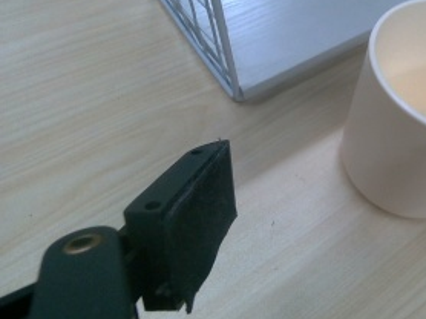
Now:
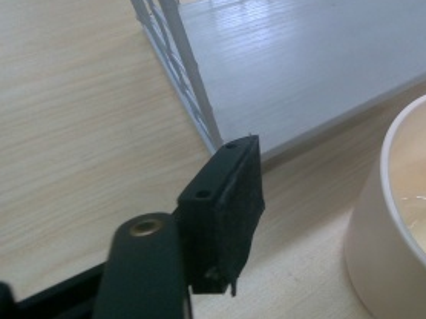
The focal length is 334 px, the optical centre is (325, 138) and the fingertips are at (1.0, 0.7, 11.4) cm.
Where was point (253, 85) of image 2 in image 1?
[253, 25]
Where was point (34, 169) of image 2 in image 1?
[65, 101]
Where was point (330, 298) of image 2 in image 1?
[331, 191]
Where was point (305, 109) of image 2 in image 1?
[301, 43]
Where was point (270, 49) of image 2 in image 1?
out of view
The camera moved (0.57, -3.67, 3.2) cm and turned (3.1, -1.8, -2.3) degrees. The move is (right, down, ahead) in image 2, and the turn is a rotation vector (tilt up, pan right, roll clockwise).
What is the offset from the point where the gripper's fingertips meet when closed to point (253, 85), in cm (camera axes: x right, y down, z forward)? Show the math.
Same point in image 1: (253, 25)
Lens distortion: small
Corrected for the turn = (253, 25) rotated by (-3.1, 1.8, 2.3) degrees = (269, 43)
Shift in y = 43 − 85 = -42 px
Pixels from centre = 43 − 138 = -95 px
Depth = (focal length × move down − pixels from centre × move ahead) / shift = (334 × (-3.67) − (-95) × 3.2) / (-42) = (-1225.78 − (-304)) / (-42) = -921.78 / (-42) = 21.9 cm
Right of the camera = (x − centre x) × depth / focal length = (253 − 325) × 21.9 / 334 = -4.7 cm
Down from the camera = (y − centre y) × depth / focal length = (85 − 138) × 21.9 / 334 = -3.5 cm
From the fingertips = (right, down, depth) − fingertips = (-4.7, -3.5, 21.9) − (1.0, 0.7, 11.4) = (-5.7, -4.2, 10.5) cm
If I closed now, would that point be between the fingertips? no
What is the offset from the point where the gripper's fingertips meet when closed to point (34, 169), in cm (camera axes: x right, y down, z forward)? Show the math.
Same point in image 1: (65, 101)
Lens distortion: small
Corrected for the turn = (65, 101) rotated by (-3.1, 1.8, 2.3) degrees = (84, 110)
Shift in y = 110 − 169 = -59 px
Pixels from centre = 110 − 138 = -28 px
Depth = (focal length × move down − pixels from centre × move ahead) / shift = (334 × (-3.67) − (-28) × 3.2) / (-59) = (-1225.78 − (-89.6)) / (-59) = -1136.18 / (-59) = 19.3 cm
Right of the camera ≈ -17.0 cm
Down from the camera ≈ 1.8 cm
From the fingertips = (right, down, depth) − fingertips = (-17.0, 1.8, 19.3) − (1.0, 0.7, 11.4) = (-18.0, 1.1, 7.9) cm
If I closed now, would that point be between the fingertips? no
